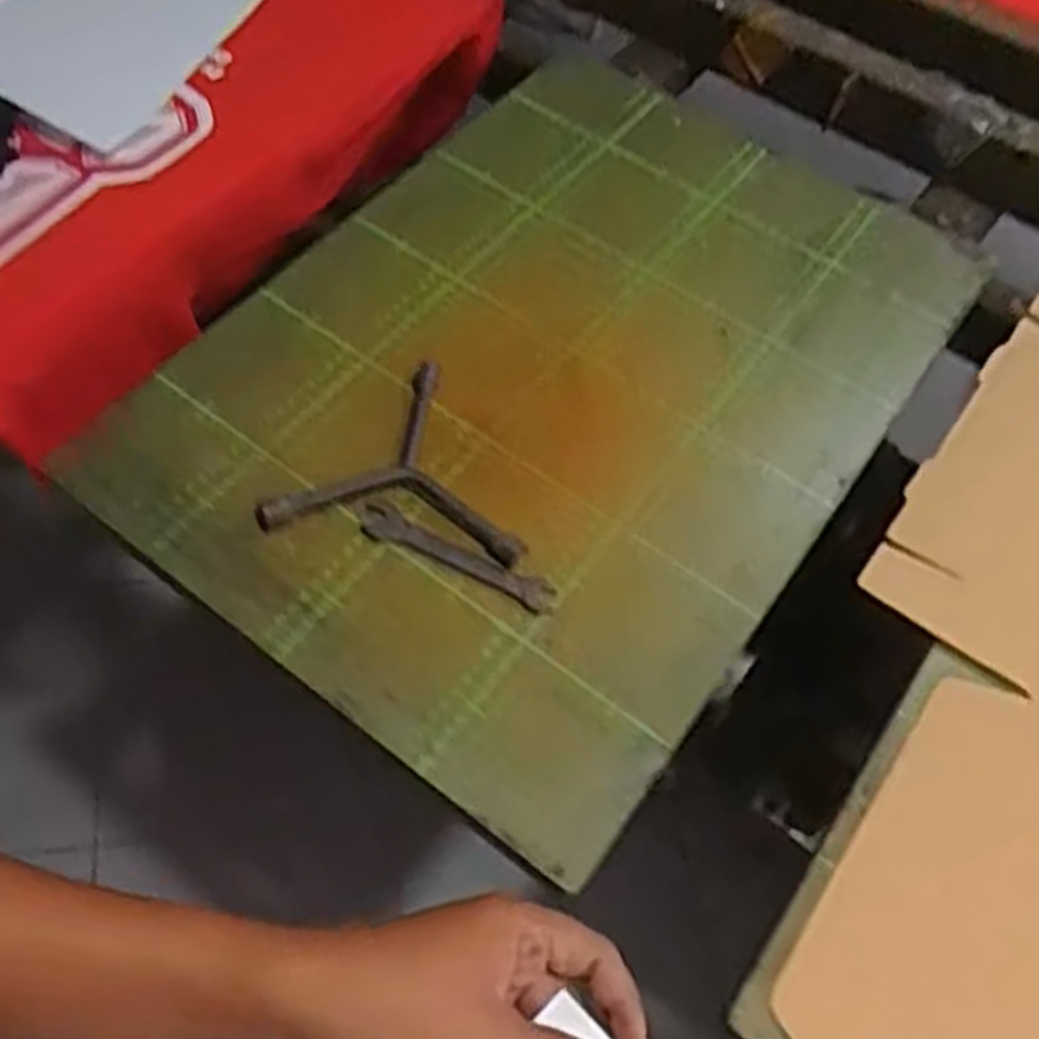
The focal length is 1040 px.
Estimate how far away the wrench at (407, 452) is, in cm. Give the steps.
Opposite edges: (264, 531), (507, 533)
Physical size across the line of sight ≈ 15.2 cm
Size in pixels = √((507 − 264)² + (533 − 531)²) = 243 px
Depth = focal length × physical size / size in pixels = 1040 × 15.2 / 243 = 65.1 cm
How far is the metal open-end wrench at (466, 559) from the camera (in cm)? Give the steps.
Opposite edges: (357, 509), (552, 606)
Physical size across the line of sight ≈ 13.1 cm
Size in pixels = √((552 − 357)² + (606 − 509)²) = 218 px
Depth = focal length × physical size / size in pixels = 1040 × 13.1 / 218 = 62.5 cm
